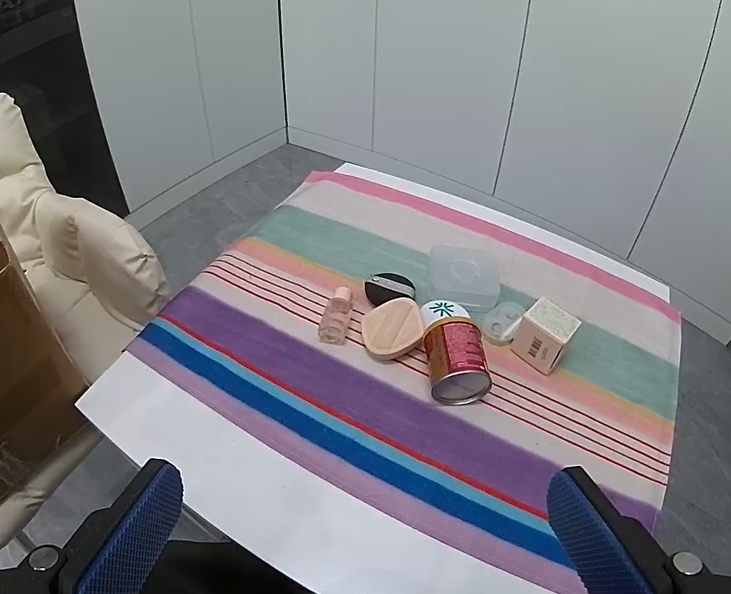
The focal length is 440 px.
Prompt: depth from camera for the peach oval case at column 394, row 329
(Unit: cm) Just the number.
Response: 42.9

Prompt: Which is nearer to the camera, would you say: the beige carton at column 546, row 335 or the white table at column 303, row 525?
Response: white table

Prompt: Between the spot at pixel column 175, row 260 and the beige carton at column 546, row 335, what's the distance? (Unit: cm) Just the number.
Response: 114.1

Prompt: The red can at column 456, row 358 — depth? (Unit: cm) Just the number.
Response: 37.0

